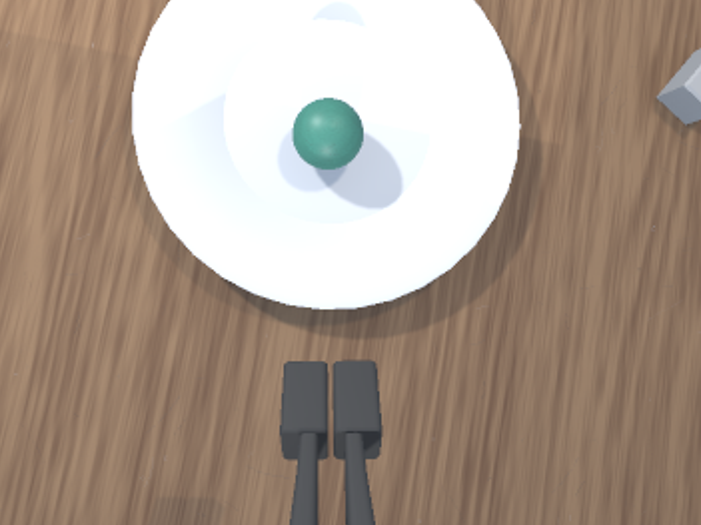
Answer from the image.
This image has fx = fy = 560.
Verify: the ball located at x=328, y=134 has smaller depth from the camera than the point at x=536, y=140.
Yes.

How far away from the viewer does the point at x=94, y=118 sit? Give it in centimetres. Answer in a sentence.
The point at x=94, y=118 lies at roughly 24.8 centimeters from the camera.

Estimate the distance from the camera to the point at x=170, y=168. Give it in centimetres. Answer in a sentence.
Relative to the camera, the point at x=170, y=168 sits at a depth of 23.9 centimeters.

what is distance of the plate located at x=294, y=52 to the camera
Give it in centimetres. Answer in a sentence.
Relative to the camera, the plate located at x=294, y=52 sits at a depth of 25.8 centimeters.

